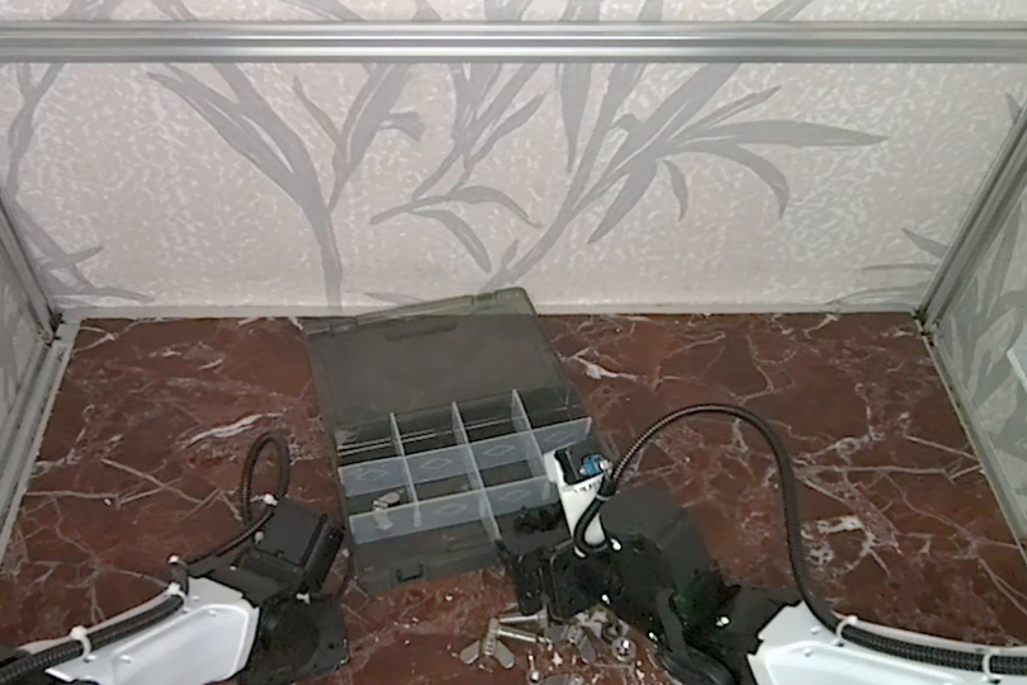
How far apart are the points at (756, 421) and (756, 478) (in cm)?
37.9
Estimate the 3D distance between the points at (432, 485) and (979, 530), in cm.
61.1
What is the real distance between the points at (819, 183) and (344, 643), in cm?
79.0
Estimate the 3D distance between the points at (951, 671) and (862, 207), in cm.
79.2
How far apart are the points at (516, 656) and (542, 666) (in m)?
0.031
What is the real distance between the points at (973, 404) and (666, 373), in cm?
40.8
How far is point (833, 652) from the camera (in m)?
0.583
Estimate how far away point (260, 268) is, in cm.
122.6
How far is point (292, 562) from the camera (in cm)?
74.1
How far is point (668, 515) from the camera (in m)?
0.672
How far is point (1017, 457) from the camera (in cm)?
112.5
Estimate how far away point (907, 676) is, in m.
0.534
